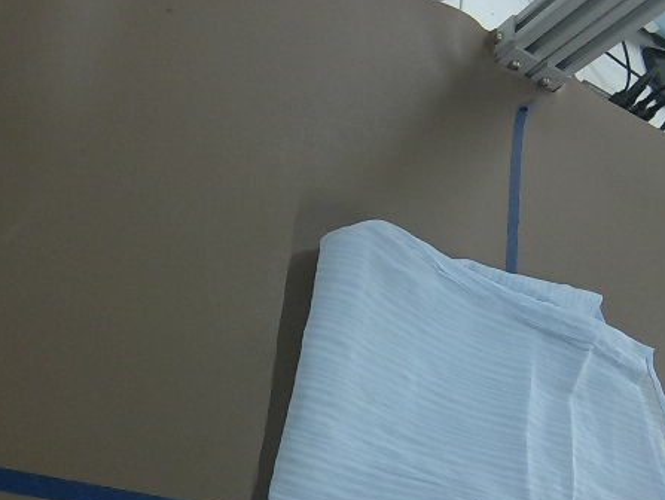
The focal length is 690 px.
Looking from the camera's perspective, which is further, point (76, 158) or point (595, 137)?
point (595, 137)

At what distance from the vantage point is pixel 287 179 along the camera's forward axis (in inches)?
17.14

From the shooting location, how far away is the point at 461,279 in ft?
1.561

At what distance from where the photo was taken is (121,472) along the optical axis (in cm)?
33.1

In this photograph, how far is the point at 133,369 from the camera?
350mm

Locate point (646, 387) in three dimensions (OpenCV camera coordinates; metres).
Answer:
(0.243, 0.107, 0.532)

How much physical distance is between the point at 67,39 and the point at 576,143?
40.3 centimetres

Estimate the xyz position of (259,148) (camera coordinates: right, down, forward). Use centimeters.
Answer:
(-4.5, -6.3, 43.2)

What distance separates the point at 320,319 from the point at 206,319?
0.228ft

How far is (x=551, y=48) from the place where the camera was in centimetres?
54.2

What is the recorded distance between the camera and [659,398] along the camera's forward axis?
1.754 ft

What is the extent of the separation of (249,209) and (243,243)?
0.023 meters

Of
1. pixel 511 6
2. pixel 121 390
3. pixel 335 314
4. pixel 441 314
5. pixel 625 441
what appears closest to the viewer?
pixel 121 390

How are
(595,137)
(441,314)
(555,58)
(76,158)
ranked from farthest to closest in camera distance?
(595,137) → (555,58) → (441,314) → (76,158)

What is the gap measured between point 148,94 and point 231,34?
0.251ft

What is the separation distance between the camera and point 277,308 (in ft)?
1.321

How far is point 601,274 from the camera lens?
0.551m

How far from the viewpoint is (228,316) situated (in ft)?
1.265

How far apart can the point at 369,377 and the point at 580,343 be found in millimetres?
188

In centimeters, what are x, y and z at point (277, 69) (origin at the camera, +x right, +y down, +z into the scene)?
(-3.6, -11.8, 45.9)

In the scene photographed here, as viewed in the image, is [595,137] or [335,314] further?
[595,137]

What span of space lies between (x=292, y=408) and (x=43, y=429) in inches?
5.10

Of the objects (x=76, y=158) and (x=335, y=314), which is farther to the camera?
(x=335, y=314)
